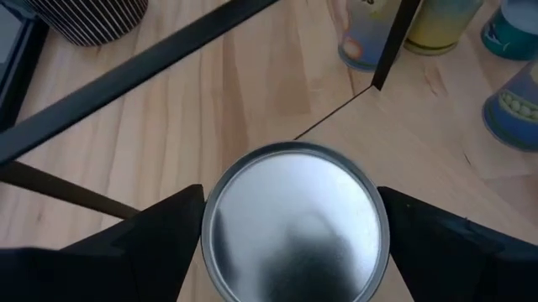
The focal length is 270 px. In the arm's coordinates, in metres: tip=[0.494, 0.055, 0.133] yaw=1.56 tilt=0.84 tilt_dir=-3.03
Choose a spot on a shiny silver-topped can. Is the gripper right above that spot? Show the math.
Shiny silver-topped can: pixel (294, 222)
Going straight down, the gripper lands at: (295, 201)
Error right in the image ≈ 0.000 m
Error up in the image ≈ -0.011 m
Image right, in the arm's axes = (cos(yaw), sin(yaw)) = (cos(1.56), sin(1.56)) = (0.011, 1.000)
Image up, in the arm's axes = (-sin(yaw), cos(yaw)) = (-1.000, 0.011)
Move = error right × image right + error up × image up = 0.000 × (0.011, 1.000) + (-0.011) × (-1.000, 0.011) = (0.011, 0.000) m
Target = tip + move = (0.494, 0.055) + (0.011, 0.000) = (0.505, 0.055) m
Distance to move = √(0.011² + 0.000²) = 0.011 m
Lined up (within 0.02 m)? 0.011 < 0.02, so yes
